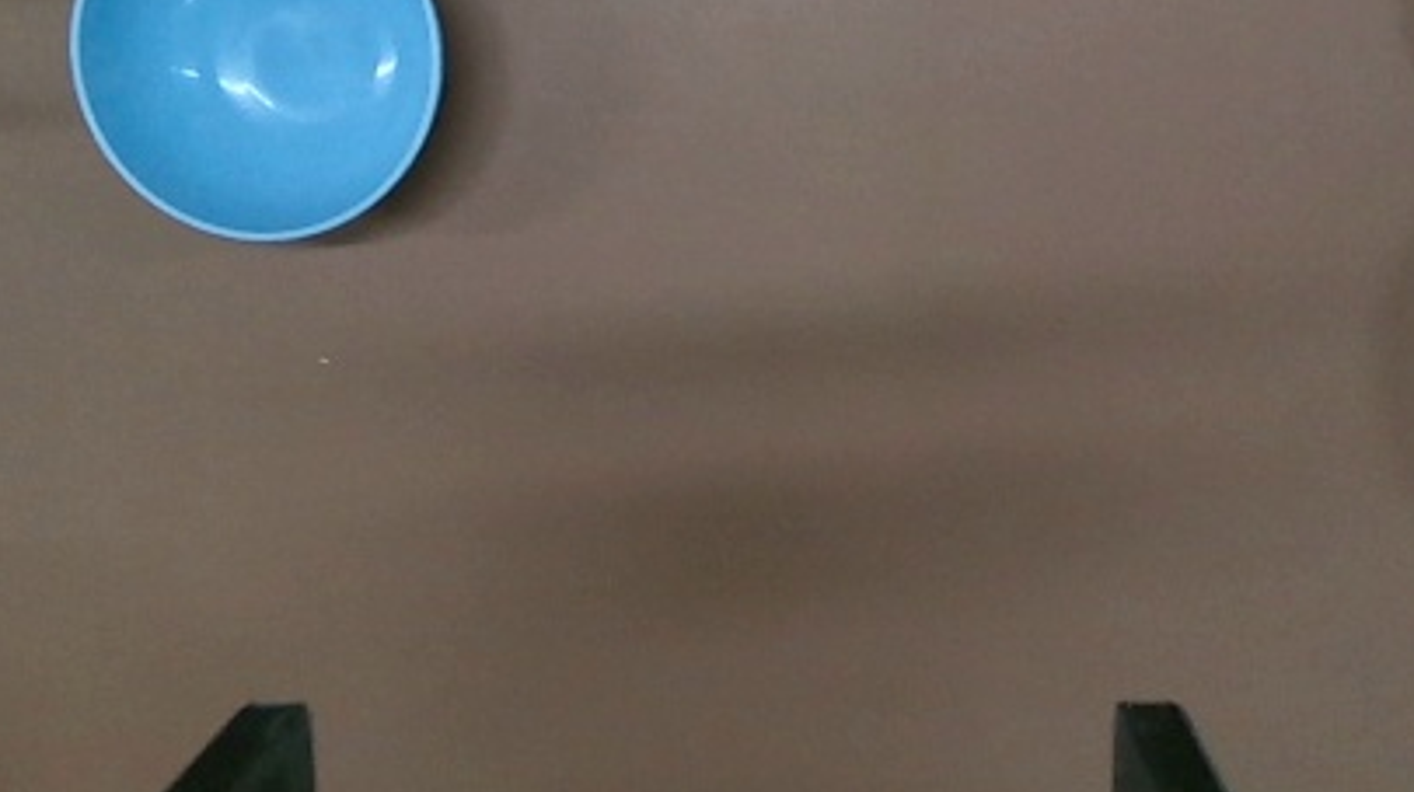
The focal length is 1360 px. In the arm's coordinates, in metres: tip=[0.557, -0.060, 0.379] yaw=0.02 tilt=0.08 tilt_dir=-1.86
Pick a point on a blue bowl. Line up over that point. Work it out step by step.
Blue bowl: at (256, 54)
Going straight down, the gripper lands at: (799, 225)
Offset right in the picture ≈ -0.209 m
Offset up in the picture ≈ 0.072 m
Picture right, in the arm's axes = (cos(yaw), sin(yaw)) = (cos(0.02), sin(0.02)) = (1.000, 0.020)
Picture up, in the arm's axes = (-sin(yaw), cos(yaw)) = (-0.020, 1.000)
Move = offset right × picture right + offset up × picture up = -0.209 × (1.000, 0.020) + 0.072 × (-0.020, 1.000) = (-0.210, 0.068) m
New position = tip + move = (0.557, -0.060) + (-0.210, 0.068) = (0.347, 0.008) m
Distance to move = √((-0.210)² + 0.068²) = 0.221 m
Lined up already (within 0.02 m)? 0.221 ≥ 0.02, so no
